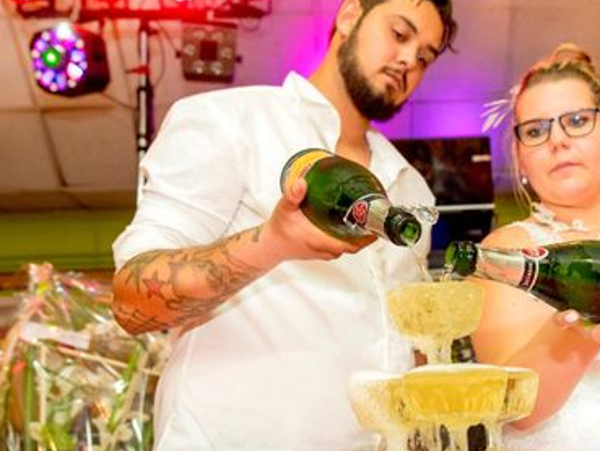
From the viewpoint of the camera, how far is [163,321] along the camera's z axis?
1324mm

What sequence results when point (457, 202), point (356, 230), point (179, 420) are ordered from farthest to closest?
1. point (457, 202)
2. point (179, 420)
3. point (356, 230)

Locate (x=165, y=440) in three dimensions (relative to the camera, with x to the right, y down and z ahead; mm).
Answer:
(-208, 333, 1473)

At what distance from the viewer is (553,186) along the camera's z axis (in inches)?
63.9

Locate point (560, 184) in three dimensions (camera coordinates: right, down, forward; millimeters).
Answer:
(463, -72, 1612)

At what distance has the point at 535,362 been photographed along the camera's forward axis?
1.31m

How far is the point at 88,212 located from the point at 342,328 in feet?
16.8

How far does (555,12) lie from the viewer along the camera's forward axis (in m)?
4.85

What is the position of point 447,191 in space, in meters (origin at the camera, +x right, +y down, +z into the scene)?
(0.76, -0.17, 4.68)

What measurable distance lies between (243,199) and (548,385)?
0.59 meters

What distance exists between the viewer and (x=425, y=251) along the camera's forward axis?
68.4 inches

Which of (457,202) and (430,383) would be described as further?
(457,202)

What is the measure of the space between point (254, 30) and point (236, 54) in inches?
10.3

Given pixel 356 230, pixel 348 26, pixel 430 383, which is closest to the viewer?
pixel 430 383

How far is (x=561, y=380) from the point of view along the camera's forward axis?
51.3 inches

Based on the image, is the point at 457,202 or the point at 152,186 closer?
the point at 152,186

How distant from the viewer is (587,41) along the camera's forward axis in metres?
4.96

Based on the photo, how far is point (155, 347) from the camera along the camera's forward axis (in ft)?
9.29

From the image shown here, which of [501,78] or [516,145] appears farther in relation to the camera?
[501,78]

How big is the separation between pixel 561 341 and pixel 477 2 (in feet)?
12.6

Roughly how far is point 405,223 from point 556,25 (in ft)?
14.2

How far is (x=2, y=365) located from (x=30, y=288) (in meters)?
0.26

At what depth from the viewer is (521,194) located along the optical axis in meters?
1.82
